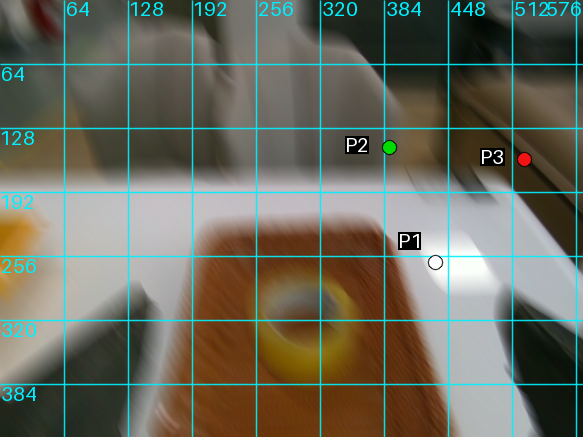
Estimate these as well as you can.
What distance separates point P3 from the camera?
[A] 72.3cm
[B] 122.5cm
[B]
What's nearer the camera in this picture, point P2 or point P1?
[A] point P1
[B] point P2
[A]
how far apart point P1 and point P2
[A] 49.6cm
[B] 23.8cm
[A]
